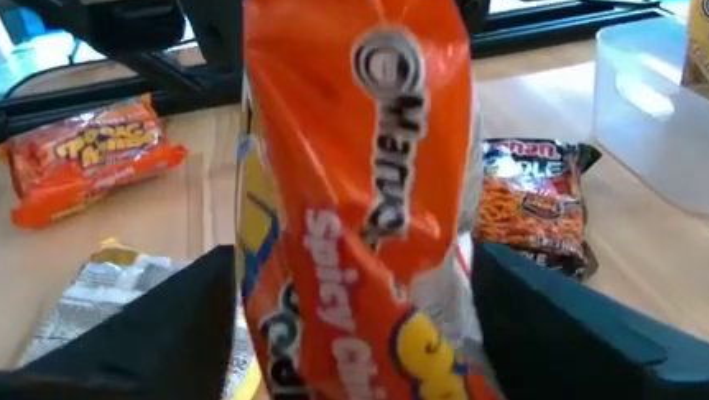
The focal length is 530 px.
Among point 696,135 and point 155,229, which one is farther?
point 155,229

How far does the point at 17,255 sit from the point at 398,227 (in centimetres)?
38.2

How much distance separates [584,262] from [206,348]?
0.27 m

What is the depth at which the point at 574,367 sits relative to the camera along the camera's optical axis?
2.94 inches

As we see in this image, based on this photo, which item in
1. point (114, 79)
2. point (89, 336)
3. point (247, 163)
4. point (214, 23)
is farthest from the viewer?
point (114, 79)

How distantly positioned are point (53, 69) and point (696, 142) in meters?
0.64

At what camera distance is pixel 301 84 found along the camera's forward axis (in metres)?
0.08

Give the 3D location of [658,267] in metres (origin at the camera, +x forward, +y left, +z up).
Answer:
(0.330, -0.177, -0.039)

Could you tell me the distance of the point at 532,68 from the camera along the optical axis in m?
0.55

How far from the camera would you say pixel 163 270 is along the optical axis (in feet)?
0.97

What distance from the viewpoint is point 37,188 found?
38.2cm

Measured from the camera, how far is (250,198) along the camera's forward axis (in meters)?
0.09

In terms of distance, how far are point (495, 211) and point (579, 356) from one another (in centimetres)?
26.0

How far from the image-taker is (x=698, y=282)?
32.0 cm

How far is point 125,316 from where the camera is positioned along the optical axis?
0.07 m

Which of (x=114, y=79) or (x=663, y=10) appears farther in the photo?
(x=663, y=10)

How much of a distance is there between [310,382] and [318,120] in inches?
1.58

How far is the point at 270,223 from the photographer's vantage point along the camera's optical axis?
0.08 meters

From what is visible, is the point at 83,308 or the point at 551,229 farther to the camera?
the point at 551,229

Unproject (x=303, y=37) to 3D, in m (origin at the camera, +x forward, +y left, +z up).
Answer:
(0.077, 0.008, 0.024)

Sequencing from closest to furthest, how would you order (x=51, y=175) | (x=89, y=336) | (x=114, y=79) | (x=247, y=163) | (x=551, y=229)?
(x=89, y=336)
(x=247, y=163)
(x=551, y=229)
(x=51, y=175)
(x=114, y=79)

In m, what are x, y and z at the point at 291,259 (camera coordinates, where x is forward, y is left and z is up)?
(0.080, 0.009, -0.009)

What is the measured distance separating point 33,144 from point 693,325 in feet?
1.54
